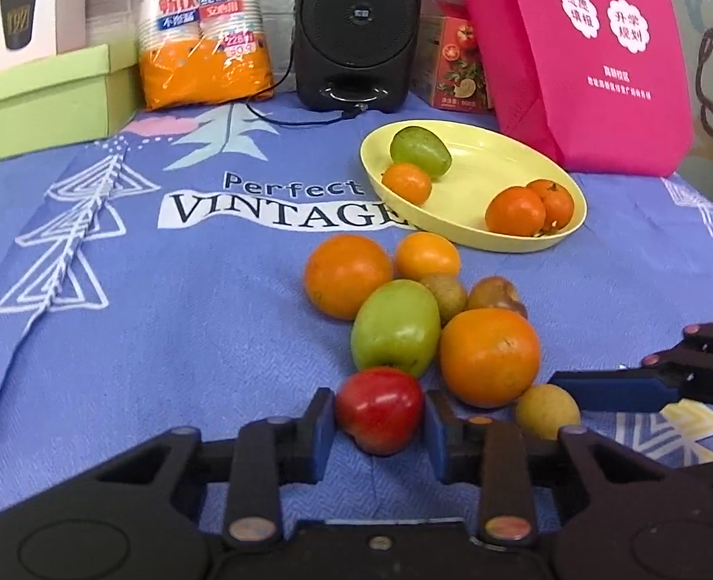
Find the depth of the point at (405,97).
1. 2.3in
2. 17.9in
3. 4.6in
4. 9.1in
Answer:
2.
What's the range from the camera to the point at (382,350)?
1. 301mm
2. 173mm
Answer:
2.
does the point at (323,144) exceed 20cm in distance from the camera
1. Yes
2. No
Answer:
1.
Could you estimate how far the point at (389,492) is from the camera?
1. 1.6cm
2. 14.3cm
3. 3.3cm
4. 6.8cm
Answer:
2.
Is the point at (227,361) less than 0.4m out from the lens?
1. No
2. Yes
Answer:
2.
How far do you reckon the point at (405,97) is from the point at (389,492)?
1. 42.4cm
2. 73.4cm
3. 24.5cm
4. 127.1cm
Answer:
1.
